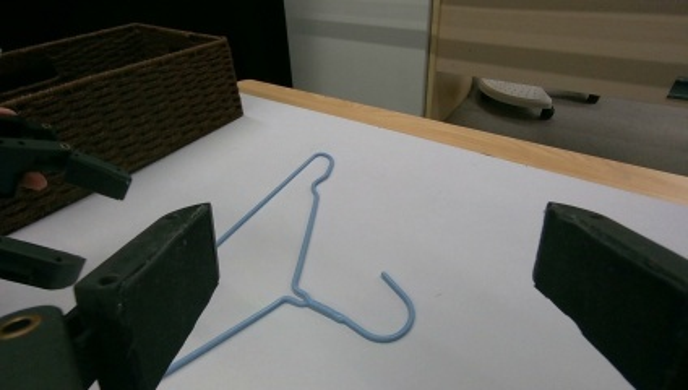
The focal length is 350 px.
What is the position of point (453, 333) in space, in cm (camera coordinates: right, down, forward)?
(7.8, 9.9, 25.0)

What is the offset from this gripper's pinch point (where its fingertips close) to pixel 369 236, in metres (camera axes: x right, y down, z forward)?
(0.016, 0.033, 0.222)

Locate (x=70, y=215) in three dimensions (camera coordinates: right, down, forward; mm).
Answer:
(-305, 23, 391)

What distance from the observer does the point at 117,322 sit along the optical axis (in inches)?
2.41

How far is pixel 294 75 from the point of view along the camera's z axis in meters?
1.87

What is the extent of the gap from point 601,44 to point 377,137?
3.550 ft

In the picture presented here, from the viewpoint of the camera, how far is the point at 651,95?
1109 millimetres

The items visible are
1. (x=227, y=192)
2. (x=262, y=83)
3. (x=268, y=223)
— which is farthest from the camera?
(x=262, y=83)

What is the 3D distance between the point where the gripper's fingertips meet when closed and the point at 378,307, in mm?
180

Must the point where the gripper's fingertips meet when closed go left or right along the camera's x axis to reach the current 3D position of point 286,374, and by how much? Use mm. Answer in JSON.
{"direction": "left", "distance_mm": 47}

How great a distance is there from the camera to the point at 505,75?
133.8cm

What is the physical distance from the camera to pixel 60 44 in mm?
542

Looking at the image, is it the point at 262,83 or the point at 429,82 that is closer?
the point at 262,83

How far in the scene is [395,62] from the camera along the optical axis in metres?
1.53

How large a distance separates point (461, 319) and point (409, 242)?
8.4 cm

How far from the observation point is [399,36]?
57.31 inches

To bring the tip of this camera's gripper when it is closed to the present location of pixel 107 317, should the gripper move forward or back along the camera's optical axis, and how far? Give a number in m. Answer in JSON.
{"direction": "back", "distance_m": 0.051}

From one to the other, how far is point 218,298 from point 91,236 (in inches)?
6.92

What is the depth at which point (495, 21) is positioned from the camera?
1.26 metres

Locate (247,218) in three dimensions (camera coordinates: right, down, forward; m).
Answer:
(-0.100, 0.025, 0.366)

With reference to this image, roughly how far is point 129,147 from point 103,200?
0.235 feet

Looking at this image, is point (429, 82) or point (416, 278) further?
point (429, 82)

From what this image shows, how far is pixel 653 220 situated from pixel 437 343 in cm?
24.8

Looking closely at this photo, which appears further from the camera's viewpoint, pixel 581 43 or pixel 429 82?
pixel 429 82

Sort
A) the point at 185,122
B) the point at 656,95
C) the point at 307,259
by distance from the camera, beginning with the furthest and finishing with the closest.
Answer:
the point at 656,95 → the point at 185,122 → the point at 307,259

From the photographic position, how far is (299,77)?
185.3cm

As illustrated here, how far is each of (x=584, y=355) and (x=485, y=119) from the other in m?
1.68
